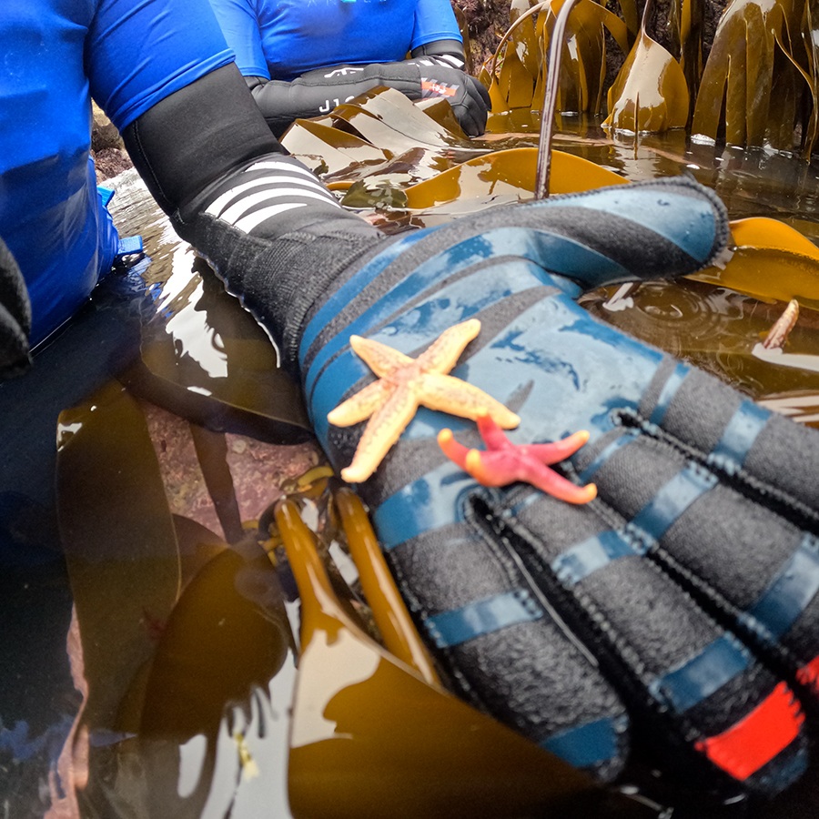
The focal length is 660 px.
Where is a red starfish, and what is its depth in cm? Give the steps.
Position in the image: (518, 461)
Edges: (438, 441), (596, 487)
Size in pixels = √((596 − 438)² + (487 − 441)²) = 165 px
Physical size ≈ 5.4 cm
Depth = focal length × physical size ÷ size in pixels = 660 × 5.4 ÷ 165 = 21.6 cm
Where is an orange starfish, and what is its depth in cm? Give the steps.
Position in the image: (410, 395)
Edges: (338, 426), (480, 331)
Size in pixels = √((480 − 338)² + (426 − 331)²) = 171 px
Physical size ≈ 6.1 cm
Depth = focal length × physical size ÷ size in pixels = 660 × 6.1 ÷ 171 = 23.5 cm
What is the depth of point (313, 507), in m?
0.27
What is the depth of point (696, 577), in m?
0.21
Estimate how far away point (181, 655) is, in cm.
23.8
